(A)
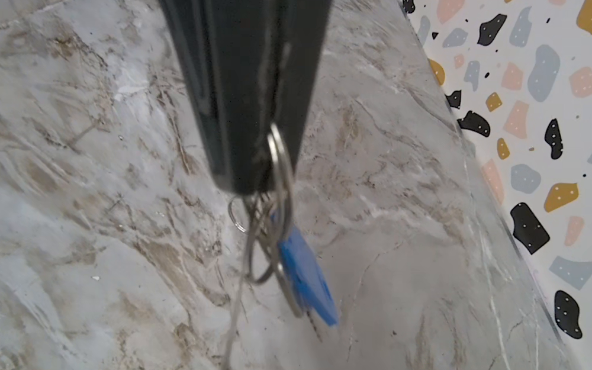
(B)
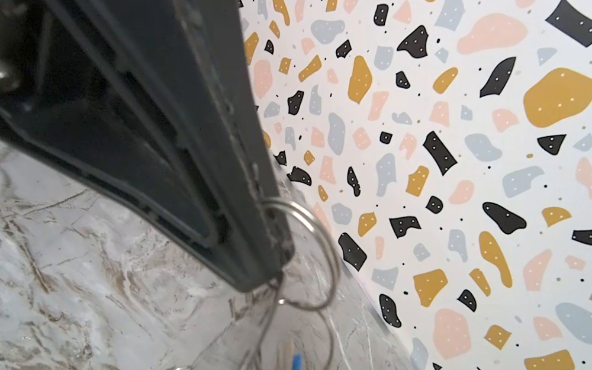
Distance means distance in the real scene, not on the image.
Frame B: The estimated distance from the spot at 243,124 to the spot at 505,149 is 48 cm.
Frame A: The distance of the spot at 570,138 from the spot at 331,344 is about 37 cm.
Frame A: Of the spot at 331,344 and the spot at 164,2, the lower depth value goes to the spot at 164,2.
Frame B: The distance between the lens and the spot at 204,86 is 7 cm.
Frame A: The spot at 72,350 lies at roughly 21 cm from the camera.
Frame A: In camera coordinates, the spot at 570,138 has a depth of 46 cm.
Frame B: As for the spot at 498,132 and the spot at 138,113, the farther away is the spot at 498,132.
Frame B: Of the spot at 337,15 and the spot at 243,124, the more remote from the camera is the spot at 337,15.
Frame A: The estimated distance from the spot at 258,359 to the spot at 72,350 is 11 cm.
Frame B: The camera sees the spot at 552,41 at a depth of 45 cm.
